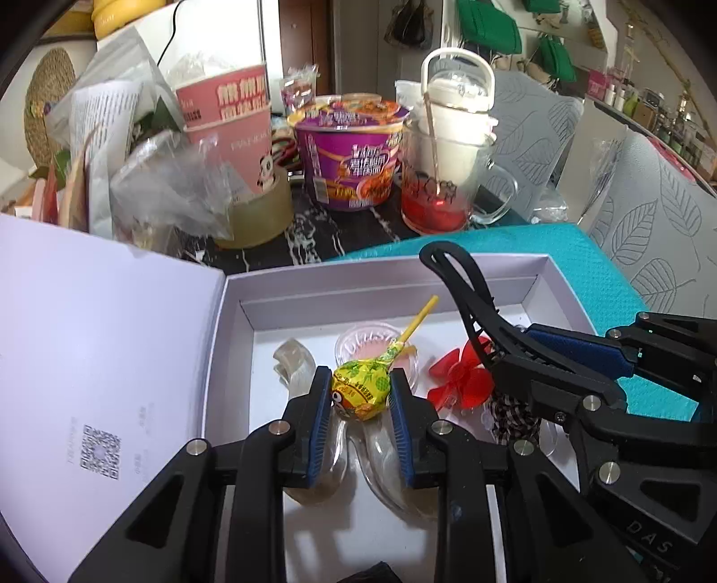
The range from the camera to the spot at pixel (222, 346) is 123 millimetres.
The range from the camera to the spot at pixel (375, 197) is 280 millimetres.
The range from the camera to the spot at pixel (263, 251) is 248 millimetres.
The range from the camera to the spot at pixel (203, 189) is 161 millimetres.
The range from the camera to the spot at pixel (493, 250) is 227 millimetres.
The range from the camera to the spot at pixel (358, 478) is 124 millimetres.
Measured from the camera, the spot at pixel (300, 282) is 150 millimetres away.
